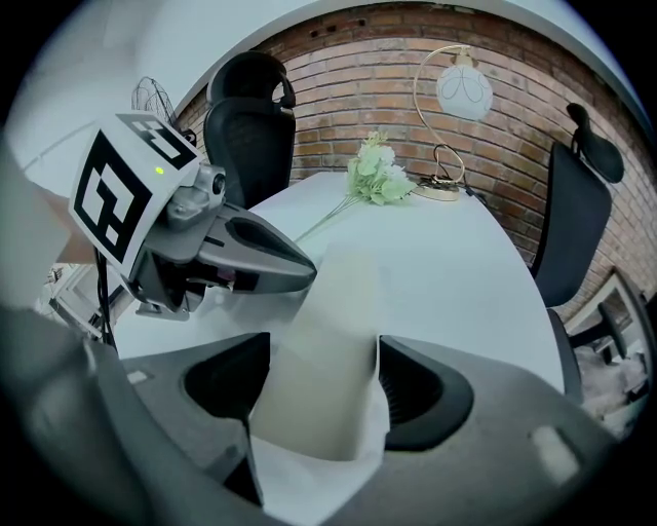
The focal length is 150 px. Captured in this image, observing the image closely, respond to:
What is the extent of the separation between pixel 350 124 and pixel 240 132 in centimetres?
45.6

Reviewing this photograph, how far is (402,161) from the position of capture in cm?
51.2

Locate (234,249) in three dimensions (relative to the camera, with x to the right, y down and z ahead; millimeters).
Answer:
(-63, -8, 98)

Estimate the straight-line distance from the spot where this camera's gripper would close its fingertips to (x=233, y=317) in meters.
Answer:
0.10

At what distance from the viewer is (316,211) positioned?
32.2cm

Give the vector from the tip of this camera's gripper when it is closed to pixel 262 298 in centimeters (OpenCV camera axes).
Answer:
(-6.6, -1.1, 6.0)

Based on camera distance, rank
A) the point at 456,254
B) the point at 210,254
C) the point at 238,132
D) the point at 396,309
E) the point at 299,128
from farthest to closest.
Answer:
the point at 299,128 > the point at 238,132 > the point at 456,254 > the point at 396,309 > the point at 210,254

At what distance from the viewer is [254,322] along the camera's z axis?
5.69 inches

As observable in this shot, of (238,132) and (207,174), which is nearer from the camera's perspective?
(207,174)

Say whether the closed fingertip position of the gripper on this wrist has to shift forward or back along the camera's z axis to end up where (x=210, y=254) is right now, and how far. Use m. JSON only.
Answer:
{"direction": "back", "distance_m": 0.024}

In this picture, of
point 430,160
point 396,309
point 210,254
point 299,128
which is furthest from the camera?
point 299,128

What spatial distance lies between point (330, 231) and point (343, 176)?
399 mm

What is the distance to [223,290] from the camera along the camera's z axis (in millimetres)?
179

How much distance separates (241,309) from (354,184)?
328mm

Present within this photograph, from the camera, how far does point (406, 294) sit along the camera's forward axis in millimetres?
156

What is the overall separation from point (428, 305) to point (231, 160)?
42.3 cm

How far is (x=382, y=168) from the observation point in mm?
281

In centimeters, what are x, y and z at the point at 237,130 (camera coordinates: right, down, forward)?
(-18.8, -27.5, 24.6)

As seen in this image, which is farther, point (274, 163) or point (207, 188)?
point (274, 163)

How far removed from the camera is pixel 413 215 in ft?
0.93

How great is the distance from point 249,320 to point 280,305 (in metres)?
0.04

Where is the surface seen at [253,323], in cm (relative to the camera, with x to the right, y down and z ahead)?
(-7.5, 6.2, 14.4)

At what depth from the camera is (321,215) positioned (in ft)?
1.01

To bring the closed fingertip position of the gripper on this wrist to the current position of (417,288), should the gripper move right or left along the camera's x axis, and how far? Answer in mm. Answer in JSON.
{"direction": "right", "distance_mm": 108}

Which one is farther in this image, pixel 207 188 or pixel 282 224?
pixel 282 224

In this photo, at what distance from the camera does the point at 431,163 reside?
467mm

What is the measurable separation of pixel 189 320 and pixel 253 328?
0.305 feet
